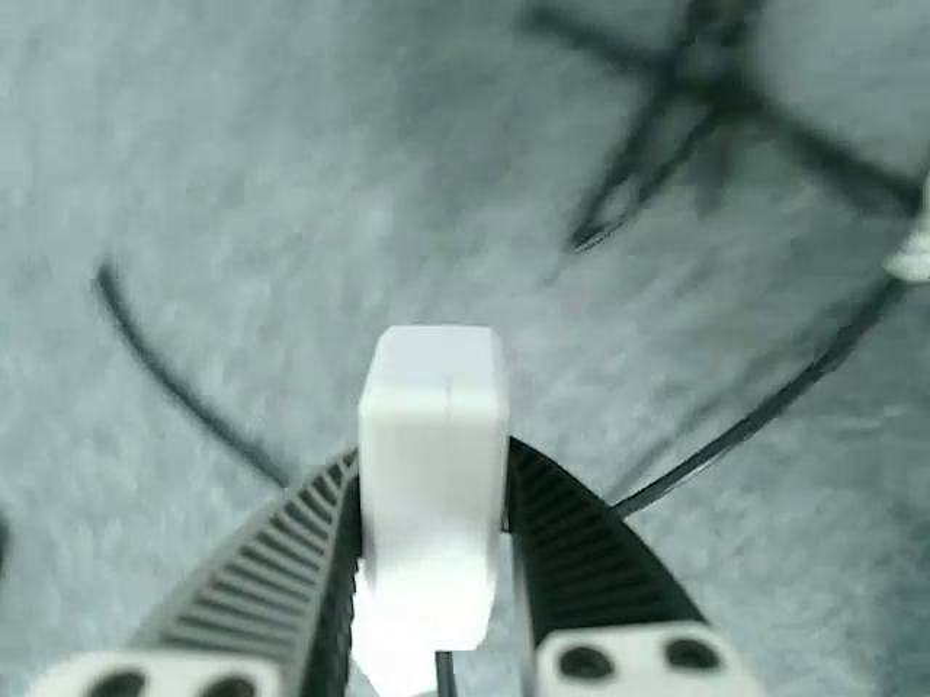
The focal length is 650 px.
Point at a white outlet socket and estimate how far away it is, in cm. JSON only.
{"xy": [433, 414], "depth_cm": 9.9}
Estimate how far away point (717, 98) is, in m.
0.182
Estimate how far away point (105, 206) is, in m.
0.214
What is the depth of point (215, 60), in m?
0.198
